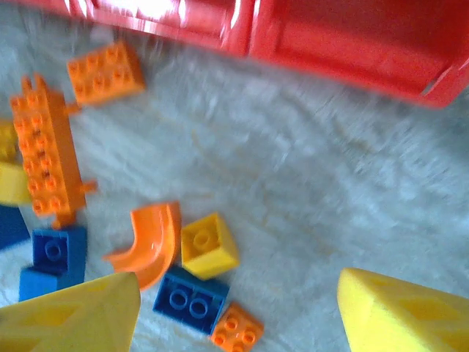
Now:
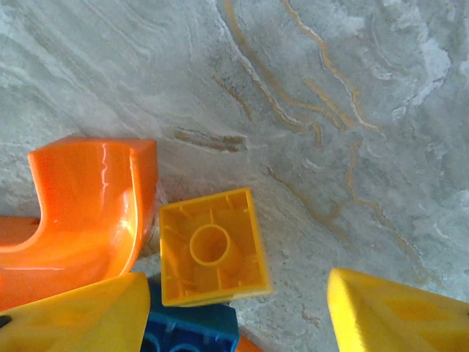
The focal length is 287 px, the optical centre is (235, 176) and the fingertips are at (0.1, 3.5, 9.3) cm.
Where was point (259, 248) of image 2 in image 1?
[222, 236]
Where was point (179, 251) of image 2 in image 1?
[189, 247]
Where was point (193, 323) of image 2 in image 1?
[205, 289]
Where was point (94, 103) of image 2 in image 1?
[152, 188]
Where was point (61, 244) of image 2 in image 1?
[141, 254]
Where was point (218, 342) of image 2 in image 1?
[217, 300]
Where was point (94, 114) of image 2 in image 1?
[152, 192]
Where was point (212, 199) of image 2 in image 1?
[201, 221]
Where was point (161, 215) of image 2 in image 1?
[181, 233]
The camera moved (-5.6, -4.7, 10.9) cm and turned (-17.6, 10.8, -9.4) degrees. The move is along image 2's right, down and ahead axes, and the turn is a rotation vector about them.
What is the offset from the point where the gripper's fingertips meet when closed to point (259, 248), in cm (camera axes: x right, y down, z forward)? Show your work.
Same point in image 1: (222, 236)
Lens distortion: small
Without the rotation = (222, 236) rotated by (17.6, -10.8, 9.4) degrees = (165, 140)
Parallax in y = 140 - 248 = -108 px
Pixels from centre = 140 - 176 = -36 px
Depth = (focal length * move down - pixels from centre * move ahead) / parallax = (287 * (-4.7) - (-36) * 10.9) / (-108) = (-1348.9 - (-392.4)) / (-108) = -956.5 / (-108) = 8.9 cm
Right of the camera = (x - centre x) * depth / focal length = (259 - 235) * 8.9 / 287 = 0.7 cm
Down from the camera = (y - centre y) * depth / focal length = (248 - 176) * 8.9 / 287 = 2.2 cm
Offset = (right, down, depth) - fingertips = (0.7, 2.2, 8.9) - (0.1, 3.5, 9.3) = (0.6, -1.3, -0.4) cm
Between the fingers? maybe
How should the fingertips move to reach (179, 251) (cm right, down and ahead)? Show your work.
Same point in image 1: (189, 247)
Lens distortion: small
Without the rotation = (189, 247) rotated by (17.6, -10.8, 9.4) degrees = (129, 146)
Parallax in y = 146 - 251 = -105 px
Pixels from centre = 146 - 176 = -30 px
Depth = (focal length * move down - pixels from centre * move ahead) / parallax = (287 * (-4.7) - (-30) * 10.9) / (-105) = (-1348.9 - (-327)) / (-105) = -1021.9 / (-105) = 9.7 cm
Right of the camera = (x - centre x) * depth / focal length = (179 - 235) * 9.7 / 287 = -1.9 cm
Down from the camera = (y - centre y) * depth / focal length = (251 - 176) * 9.7 / 287 = 2.5 cm
Offset = (right, down, depth) - fingertips = (-1.9, 2.5, 9.7) - (0.1, 3.5, 9.3) = (-2.0, -1.0, 0.4) cm
Between the fingers? maybe
